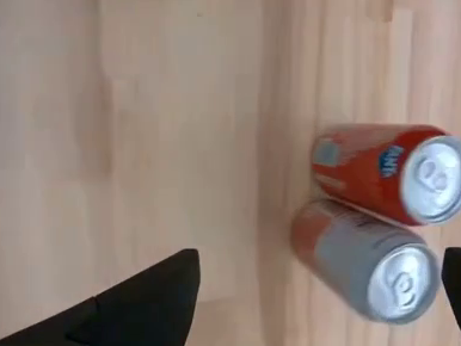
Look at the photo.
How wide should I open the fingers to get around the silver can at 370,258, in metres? about 0.059 metres
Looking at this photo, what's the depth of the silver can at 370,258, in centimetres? about 23.6 centimetres
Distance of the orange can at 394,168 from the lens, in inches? about 9.0 inches
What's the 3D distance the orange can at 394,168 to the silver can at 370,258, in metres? about 0.056 metres
